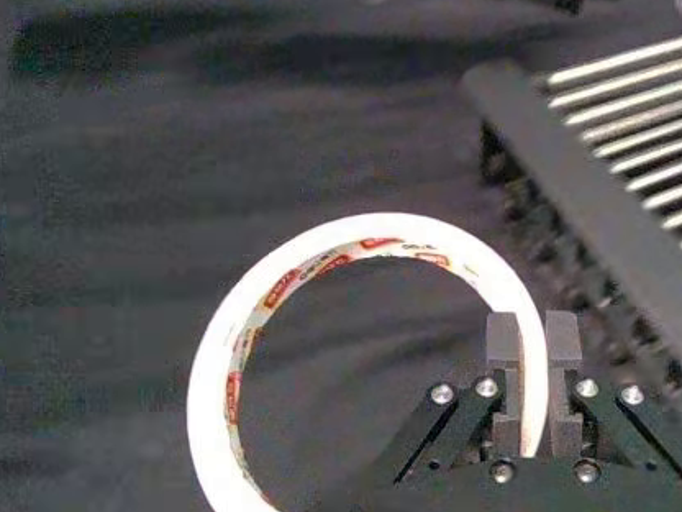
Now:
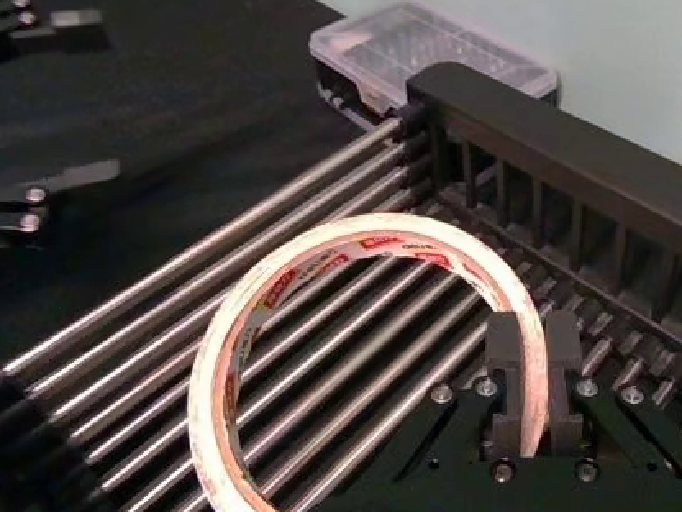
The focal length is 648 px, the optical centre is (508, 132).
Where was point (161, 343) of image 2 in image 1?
[607, 112]
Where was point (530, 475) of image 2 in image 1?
on the gripper
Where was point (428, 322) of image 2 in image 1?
out of view
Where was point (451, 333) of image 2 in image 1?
out of view
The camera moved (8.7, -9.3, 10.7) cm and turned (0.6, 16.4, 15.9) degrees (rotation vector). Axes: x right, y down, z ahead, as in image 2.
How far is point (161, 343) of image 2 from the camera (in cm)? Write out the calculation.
Match in image 1: (607, 112)
Lens distortion: small
Without the rotation = (607, 112) rotated by (-0.6, -16.4, -15.9) degrees = (414, 118)
Disparity in x = 414 - 161 = 253 px
Pixels from centre = 414 - 508 = -94 px
Depth = (focal length * move right - pixels from centre * move ahead) / disparity = (648 * 8.7 - (-94) * 10.7) / 253 = (5637.6 - (-1005.8)) / 253 = 6643.4 / 253 = 26.3 cm
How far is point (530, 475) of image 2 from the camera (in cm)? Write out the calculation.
Match in image 1: it moves with the camera, so can't triangulate
Depth by eye: about 11.8 cm
